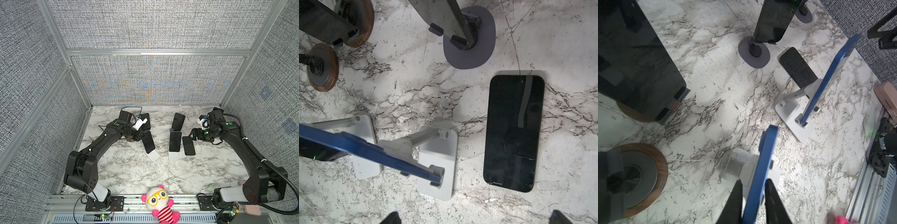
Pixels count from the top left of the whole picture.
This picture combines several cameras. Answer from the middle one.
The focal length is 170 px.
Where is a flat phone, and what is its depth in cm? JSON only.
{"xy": [513, 132], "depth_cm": 22.7}
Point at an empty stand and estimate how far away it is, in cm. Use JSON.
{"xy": [321, 67], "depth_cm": 34.5}
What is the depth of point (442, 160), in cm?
26.9
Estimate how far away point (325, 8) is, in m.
0.242
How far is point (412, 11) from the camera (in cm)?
27.9
